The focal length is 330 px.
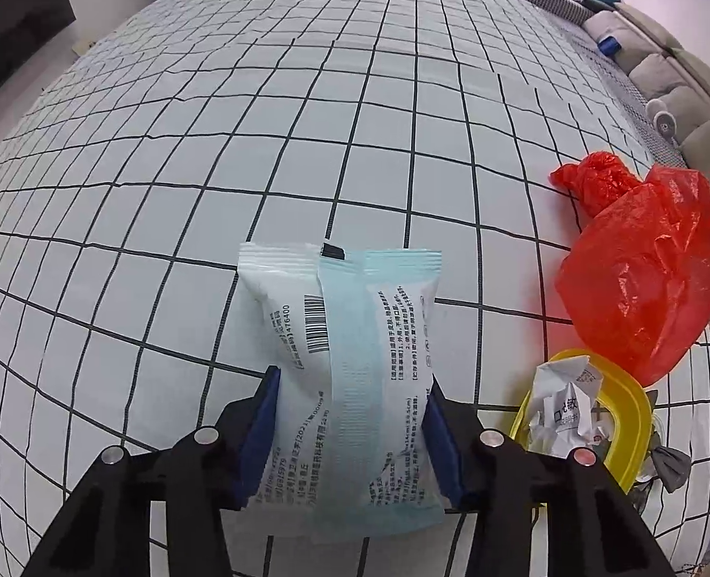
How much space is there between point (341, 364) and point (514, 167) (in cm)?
17.8

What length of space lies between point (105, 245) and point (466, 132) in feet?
0.805

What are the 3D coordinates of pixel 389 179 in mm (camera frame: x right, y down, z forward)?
(20, -62, 177)

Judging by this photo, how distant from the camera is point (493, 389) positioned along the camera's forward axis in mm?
134

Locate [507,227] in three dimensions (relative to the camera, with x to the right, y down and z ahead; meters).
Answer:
(0.086, -0.035, 0.170)

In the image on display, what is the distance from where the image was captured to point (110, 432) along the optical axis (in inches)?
4.44

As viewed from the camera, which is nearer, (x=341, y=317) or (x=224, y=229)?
(x=341, y=317)

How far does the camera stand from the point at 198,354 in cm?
13.3

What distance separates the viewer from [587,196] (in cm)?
15.2

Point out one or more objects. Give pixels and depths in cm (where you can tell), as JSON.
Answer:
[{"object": "white grid-patterned counter", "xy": [188, 147], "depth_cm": 18.3}, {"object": "yellow plastic ring", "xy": [627, 415]}, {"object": "red plastic bag", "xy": [654, 275]}]

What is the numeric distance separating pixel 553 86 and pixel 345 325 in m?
0.353

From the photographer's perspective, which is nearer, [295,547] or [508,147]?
[295,547]

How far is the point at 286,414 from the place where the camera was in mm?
97

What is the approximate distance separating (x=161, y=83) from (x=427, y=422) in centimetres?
33.3

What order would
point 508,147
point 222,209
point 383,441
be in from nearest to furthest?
point 383,441 → point 222,209 → point 508,147

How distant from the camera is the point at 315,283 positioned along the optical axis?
0.354ft

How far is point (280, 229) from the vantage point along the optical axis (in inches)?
6.32

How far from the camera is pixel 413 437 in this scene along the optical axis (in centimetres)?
9.7
